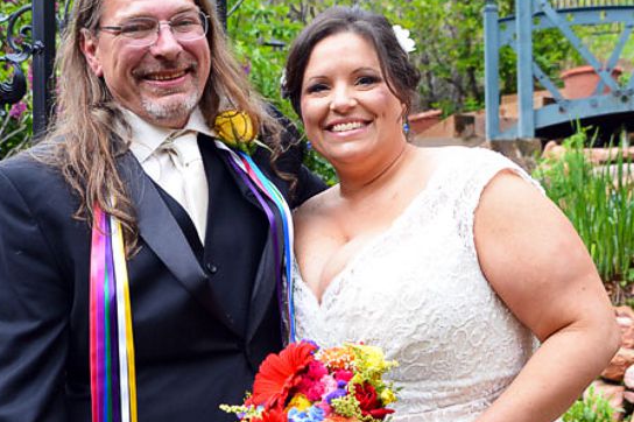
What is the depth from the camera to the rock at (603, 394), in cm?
523.0
